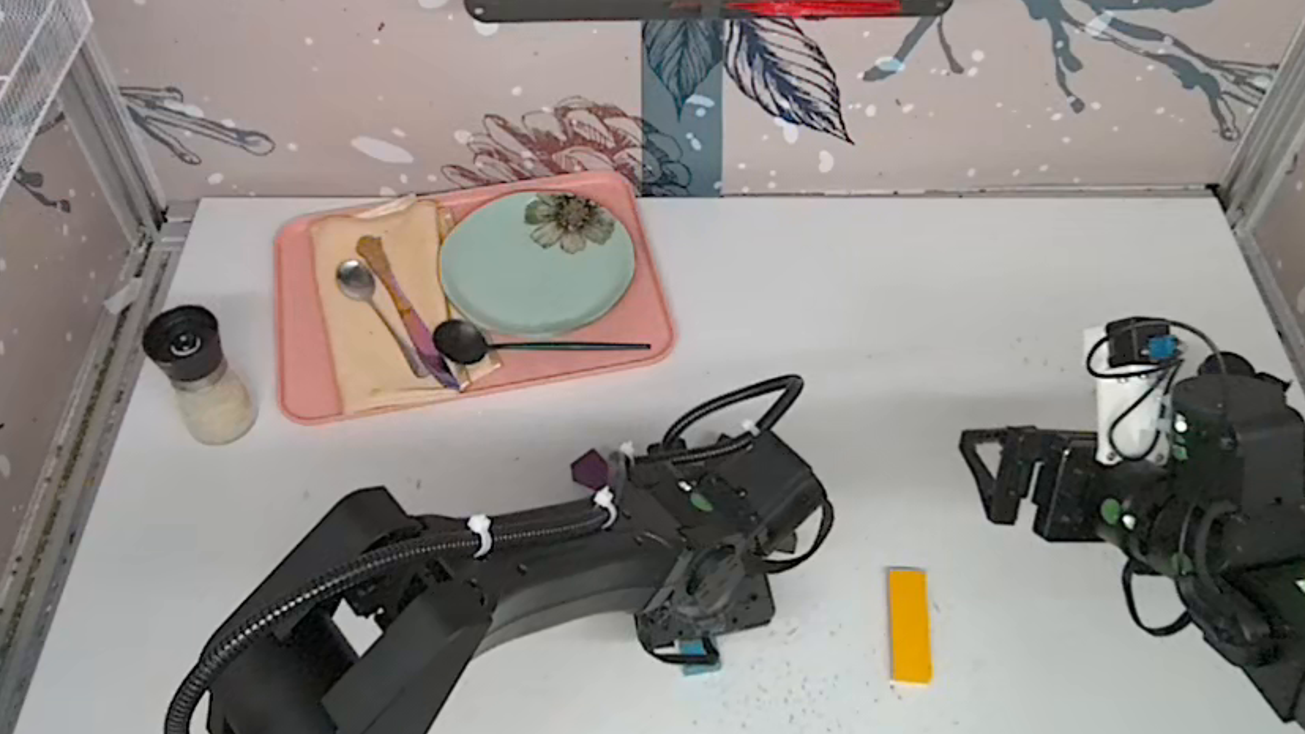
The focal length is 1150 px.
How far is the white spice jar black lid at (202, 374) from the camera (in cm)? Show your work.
Edge pixels: (165, 307), (240, 442)
Actual span ~ 14.2 cm
Span in the image = sqrt((240 - 165)**2 + (442 - 307)**2) = 154 px
Distance = focal length * actual span / span in the image = 1150 * 14.2 / 154 = 106.0 cm
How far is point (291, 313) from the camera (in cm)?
113.7
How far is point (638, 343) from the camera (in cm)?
110.4
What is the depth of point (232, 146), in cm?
121.9
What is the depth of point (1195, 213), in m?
1.257
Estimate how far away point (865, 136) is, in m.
1.219
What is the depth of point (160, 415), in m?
1.057
